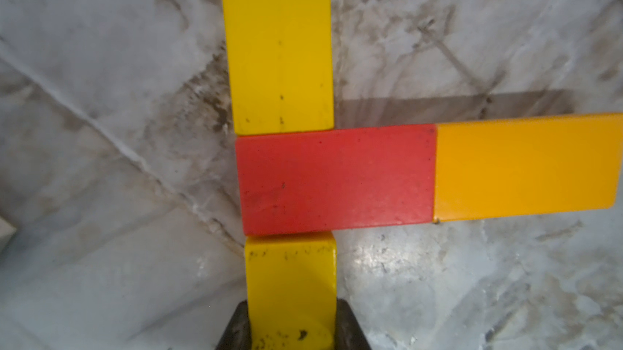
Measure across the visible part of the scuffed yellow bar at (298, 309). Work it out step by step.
Real span ≈ 2.9 cm
Opposite edges: (248, 311), (336, 308)
Span in the image = √((336 − 248)² + (311 − 308)²) = 88 px
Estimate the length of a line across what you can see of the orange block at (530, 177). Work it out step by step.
Real span ≈ 2.9 cm
Opposite edges: (527, 118), (533, 214)
Span in the image = √((533 − 527)² + (214 − 118)²) = 96 px
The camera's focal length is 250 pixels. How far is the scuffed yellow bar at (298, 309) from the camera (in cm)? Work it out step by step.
Distance from the camera = focal length × real span ÷ span in the image = 250 × 2.9 ÷ 88 = 8.2 cm
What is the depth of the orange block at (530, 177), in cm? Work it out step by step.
Distance from the camera = focal length × real span ÷ span in the image = 250 × 2.9 ÷ 96 = 7.6 cm
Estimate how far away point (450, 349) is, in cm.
10.5
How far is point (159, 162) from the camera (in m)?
0.088
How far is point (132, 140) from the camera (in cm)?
8.6
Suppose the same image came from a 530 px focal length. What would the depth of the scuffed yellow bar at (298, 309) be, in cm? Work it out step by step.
Distance from the camera = focal length × real span ÷ span in the image = 530 × 2.9 ÷ 88 = 17.5 cm
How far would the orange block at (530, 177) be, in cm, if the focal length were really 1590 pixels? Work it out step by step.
Distance from the camera = focal length × real span ÷ span in the image = 1590 × 2.9 ÷ 96 = 48.0 cm
